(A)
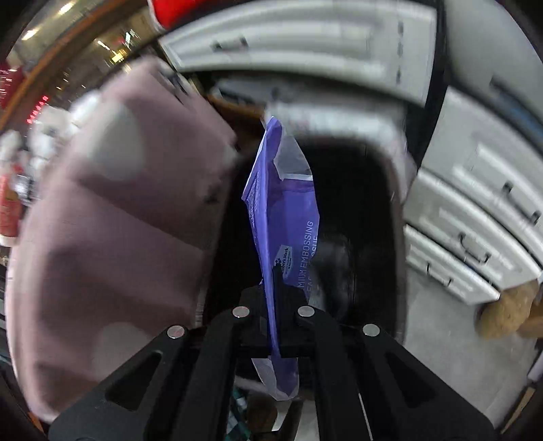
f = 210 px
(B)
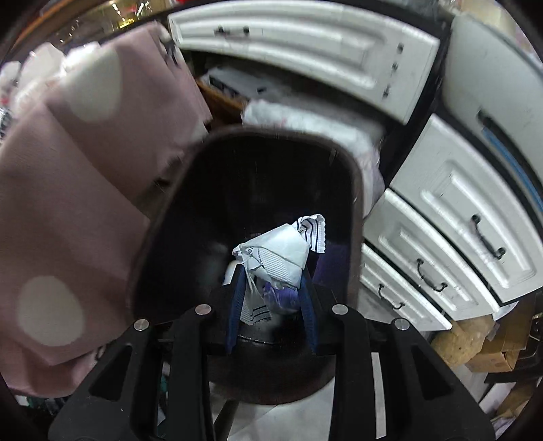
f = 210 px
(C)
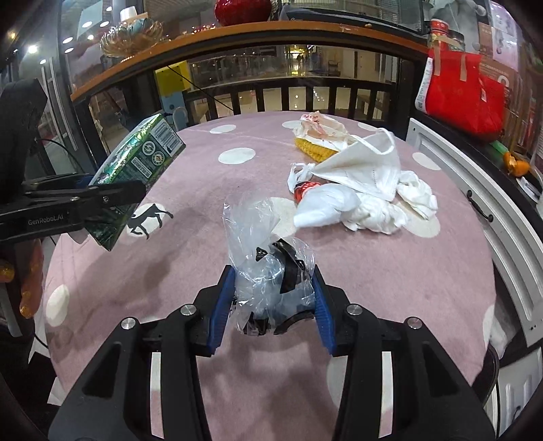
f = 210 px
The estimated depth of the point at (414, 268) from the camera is 17.3cm.
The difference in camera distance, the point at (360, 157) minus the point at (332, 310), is 14.5cm.
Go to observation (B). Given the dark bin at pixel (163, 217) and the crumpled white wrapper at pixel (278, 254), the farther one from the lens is the dark bin.
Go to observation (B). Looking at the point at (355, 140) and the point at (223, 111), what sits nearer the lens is the point at (355, 140).
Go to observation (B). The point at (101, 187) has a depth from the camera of 11.8cm.
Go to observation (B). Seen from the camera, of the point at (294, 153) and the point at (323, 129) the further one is the point at (323, 129).
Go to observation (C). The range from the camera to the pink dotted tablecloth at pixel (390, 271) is 17.6cm.
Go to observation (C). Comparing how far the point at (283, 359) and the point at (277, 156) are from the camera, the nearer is the point at (283, 359).
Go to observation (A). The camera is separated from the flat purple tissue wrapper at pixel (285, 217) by 11.6cm.
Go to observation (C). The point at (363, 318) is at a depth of 6.8cm.
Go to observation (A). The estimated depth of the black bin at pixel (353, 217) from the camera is 34.7cm.
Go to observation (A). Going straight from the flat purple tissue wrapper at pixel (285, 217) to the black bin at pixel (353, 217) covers 26.7cm.
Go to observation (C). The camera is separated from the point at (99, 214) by 12.1cm.
